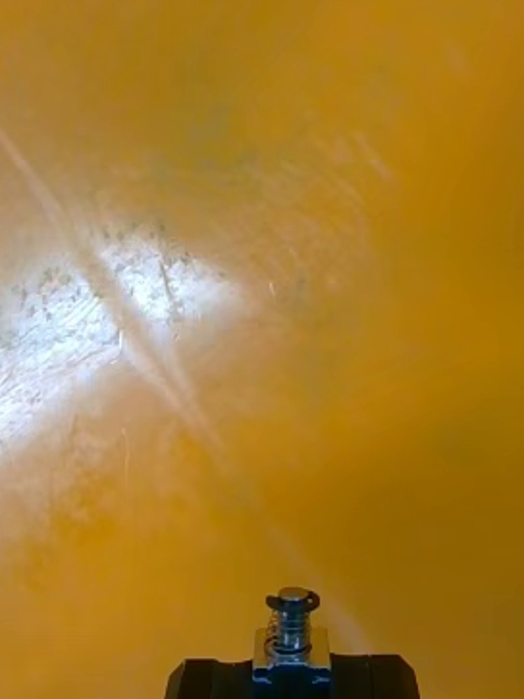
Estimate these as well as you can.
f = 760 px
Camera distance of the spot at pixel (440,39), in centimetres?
12.9 centimetres

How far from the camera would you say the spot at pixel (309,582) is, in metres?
0.146 metres

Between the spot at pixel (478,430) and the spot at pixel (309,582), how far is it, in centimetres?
4.3 centimetres

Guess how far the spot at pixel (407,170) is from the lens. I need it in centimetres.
13.3 centimetres

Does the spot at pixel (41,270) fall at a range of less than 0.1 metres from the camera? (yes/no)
no

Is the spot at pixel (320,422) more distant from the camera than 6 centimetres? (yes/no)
yes

